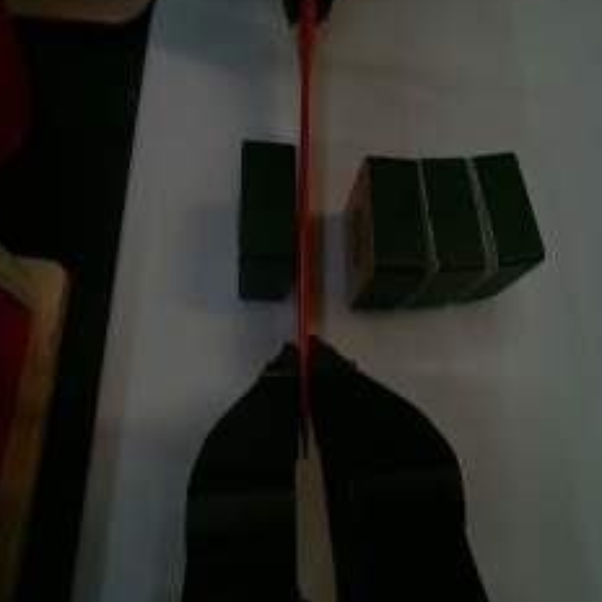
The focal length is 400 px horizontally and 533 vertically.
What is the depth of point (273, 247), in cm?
12.7
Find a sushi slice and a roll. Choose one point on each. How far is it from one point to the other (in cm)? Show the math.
Sushi slice: at (265, 216), depth ≈ 13.0 cm
Roll: at (445, 227), depth ≈ 13.2 cm
Difference in the image plane ≈ 5.9 cm
Depth difference = 13.2 − 13.0 = 0.2 cm
Total distance = √(difference in the image plane² + depth difference²) = √(5.9² + 0.2²) = 5.9 cm
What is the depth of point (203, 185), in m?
0.16
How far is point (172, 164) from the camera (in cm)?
16.5
